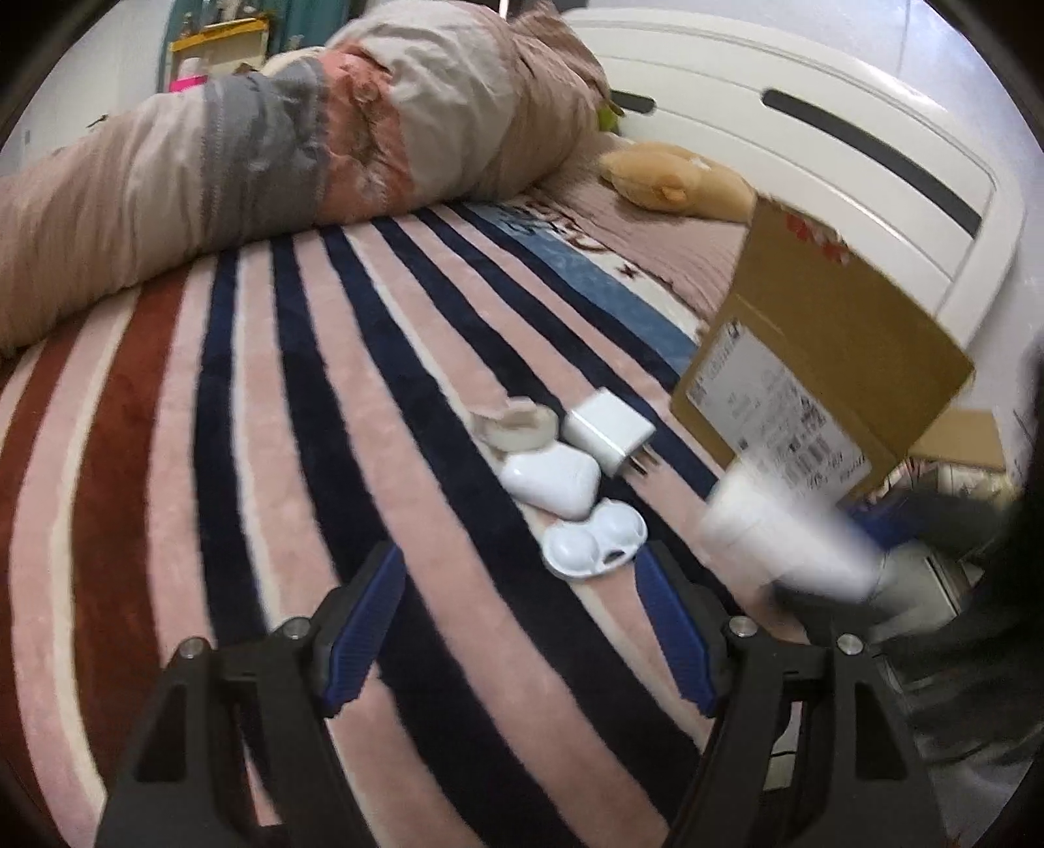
What is the Euclidean distance between the tape at (515, 424) and the blanket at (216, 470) (mm)? Roughly is fine. Just the number.
181
need width of the tape
I need it in mm. Roughly is fine. Just the number.
50
Depth of the blanket from the viewer (mm)? Roughly is fine. Just the number.
182
